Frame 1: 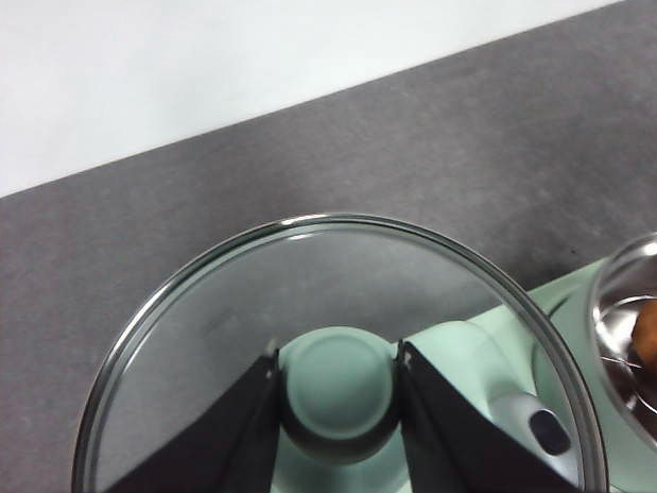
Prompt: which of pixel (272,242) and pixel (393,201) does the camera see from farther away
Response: pixel (393,201)

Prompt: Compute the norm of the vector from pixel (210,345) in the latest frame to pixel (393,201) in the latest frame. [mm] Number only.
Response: 337

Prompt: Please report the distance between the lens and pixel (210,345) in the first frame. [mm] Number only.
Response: 177

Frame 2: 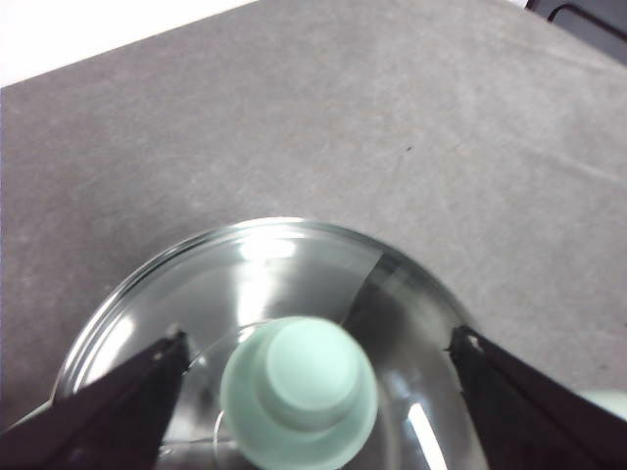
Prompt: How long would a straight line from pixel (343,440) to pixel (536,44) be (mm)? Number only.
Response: 632

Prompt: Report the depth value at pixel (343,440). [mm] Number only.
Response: 133

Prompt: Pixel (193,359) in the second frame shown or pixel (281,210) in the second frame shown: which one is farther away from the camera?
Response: pixel (281,210) in the second frame shown

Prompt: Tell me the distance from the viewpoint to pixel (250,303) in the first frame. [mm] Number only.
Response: 184

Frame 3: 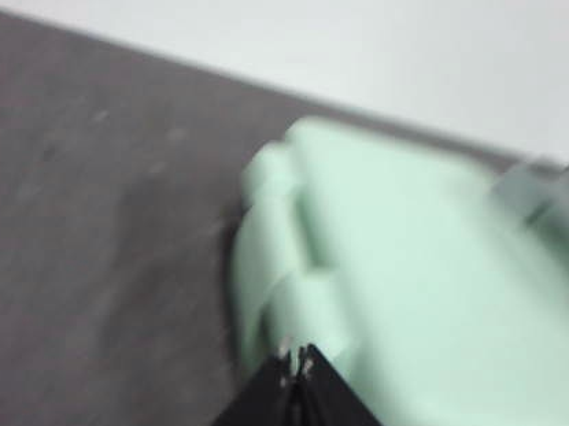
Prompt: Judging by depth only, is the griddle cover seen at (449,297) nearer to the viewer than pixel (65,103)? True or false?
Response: true

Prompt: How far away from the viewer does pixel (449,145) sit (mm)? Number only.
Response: 781

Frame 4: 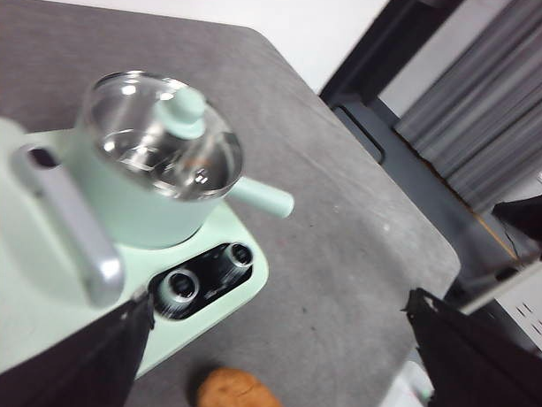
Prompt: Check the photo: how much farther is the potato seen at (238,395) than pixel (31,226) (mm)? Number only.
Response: 72

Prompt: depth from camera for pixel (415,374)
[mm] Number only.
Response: 585

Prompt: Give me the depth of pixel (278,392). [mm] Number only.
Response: 450

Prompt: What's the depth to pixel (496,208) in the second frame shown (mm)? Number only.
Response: 422

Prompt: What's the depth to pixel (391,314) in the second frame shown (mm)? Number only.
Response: 188

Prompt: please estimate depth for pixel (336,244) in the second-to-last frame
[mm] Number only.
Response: 303

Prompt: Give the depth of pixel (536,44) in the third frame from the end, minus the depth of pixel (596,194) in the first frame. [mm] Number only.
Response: 112

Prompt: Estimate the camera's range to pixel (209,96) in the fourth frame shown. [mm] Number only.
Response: 743

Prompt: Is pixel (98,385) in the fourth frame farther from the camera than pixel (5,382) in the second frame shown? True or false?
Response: false

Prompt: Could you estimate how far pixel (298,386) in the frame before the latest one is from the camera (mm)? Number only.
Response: 108

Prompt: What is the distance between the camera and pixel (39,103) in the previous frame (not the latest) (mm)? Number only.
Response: 508

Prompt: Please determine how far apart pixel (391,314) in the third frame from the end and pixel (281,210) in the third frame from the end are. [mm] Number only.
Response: 212

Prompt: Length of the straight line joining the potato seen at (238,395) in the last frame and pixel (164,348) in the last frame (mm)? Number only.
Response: 95

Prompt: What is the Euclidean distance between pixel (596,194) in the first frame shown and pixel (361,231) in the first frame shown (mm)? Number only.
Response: 403

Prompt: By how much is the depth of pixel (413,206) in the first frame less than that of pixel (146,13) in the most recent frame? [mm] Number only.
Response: 318

